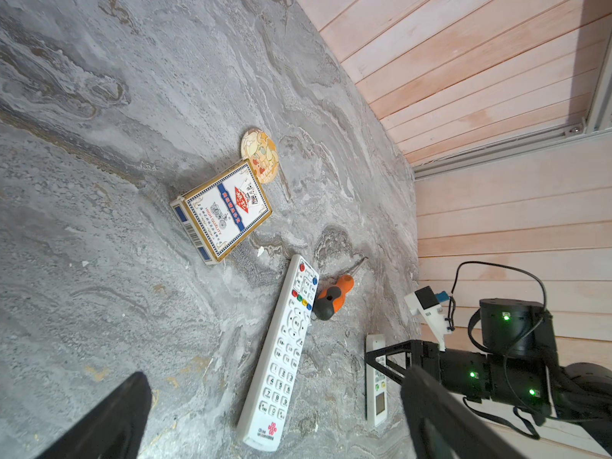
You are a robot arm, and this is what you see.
For alignment with the small remote seen at 375,340, is a left correction of the hand required? (Y/N)
N.
How do I get my jaws over to the white remote seen at 263,416? Need all three directions.
The displacement from the fingertips to the white remote seen at 263,416 in the end-effector frame is 8mm left, 156mm down and 81mm forward.
Suppose you drive the end effector forward by 340mm. Would you still come up short of the small remote seen at 375,340? (Y/N)
N.
